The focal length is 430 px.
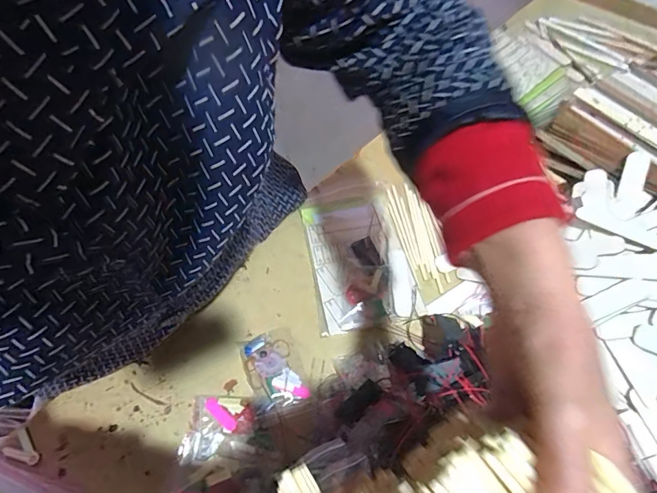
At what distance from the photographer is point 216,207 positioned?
0.240 m

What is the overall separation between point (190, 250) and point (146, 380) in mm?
365

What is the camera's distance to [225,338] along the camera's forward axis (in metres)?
0.580

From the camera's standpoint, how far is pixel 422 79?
0.959ft

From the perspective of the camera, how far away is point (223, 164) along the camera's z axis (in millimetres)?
221

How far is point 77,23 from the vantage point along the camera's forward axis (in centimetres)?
14.0

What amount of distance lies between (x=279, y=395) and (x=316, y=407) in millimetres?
47

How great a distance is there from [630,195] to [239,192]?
0.605 metres

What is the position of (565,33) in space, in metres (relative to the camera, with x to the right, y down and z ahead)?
(0.493, -0.442, 0.886)

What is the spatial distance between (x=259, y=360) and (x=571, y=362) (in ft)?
1.356

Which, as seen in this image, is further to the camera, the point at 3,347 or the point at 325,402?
the point at 325,402

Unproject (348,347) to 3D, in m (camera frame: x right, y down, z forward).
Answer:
(0.027, 0.136, 0.575)

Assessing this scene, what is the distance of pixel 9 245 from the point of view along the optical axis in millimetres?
157

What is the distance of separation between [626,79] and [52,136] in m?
0.780

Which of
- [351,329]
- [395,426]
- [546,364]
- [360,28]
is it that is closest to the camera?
[546,364]

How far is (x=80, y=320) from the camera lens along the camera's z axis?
22.6cm

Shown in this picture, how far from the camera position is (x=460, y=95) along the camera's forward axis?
28.0 cm

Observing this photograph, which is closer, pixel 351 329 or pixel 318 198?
pixel 351 329

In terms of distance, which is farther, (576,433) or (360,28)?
(360,28)

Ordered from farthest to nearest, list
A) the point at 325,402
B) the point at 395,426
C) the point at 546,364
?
1. the point at 325,402
2. the point at 395,426
3. the point at 546,364

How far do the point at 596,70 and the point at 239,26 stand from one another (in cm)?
88.7

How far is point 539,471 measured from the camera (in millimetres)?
188

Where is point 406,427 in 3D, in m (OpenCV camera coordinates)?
(0.086, 0.198, 0.466)
